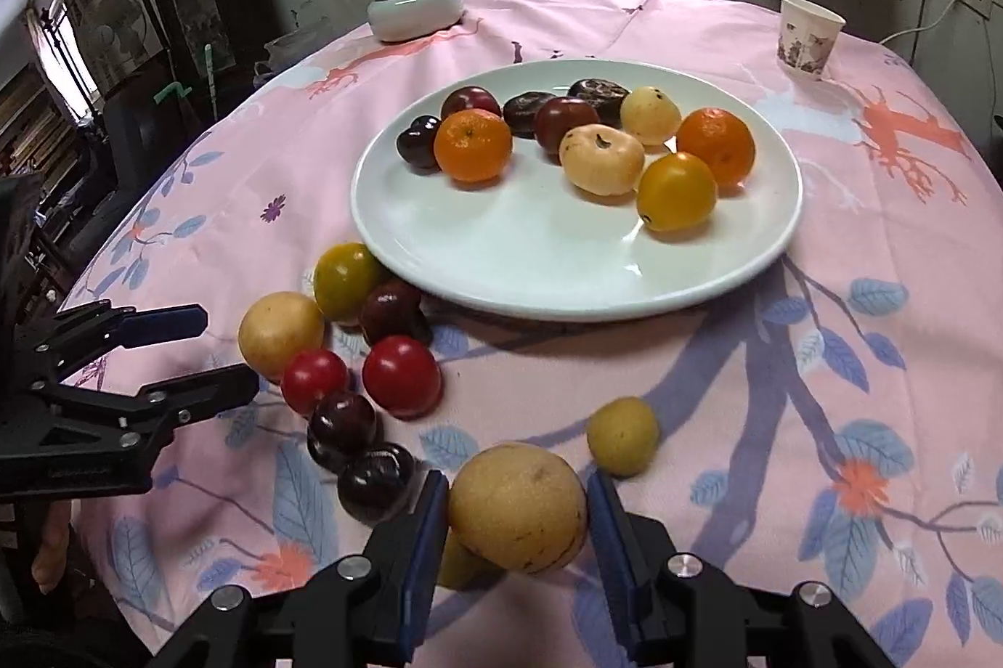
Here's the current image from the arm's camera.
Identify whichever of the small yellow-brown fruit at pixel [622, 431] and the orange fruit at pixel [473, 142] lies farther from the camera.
orange fruit
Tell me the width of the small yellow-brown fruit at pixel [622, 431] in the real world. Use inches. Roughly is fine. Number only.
1
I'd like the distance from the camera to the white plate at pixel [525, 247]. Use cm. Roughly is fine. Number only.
22
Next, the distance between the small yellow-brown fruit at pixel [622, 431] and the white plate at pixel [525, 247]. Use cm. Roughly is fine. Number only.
11
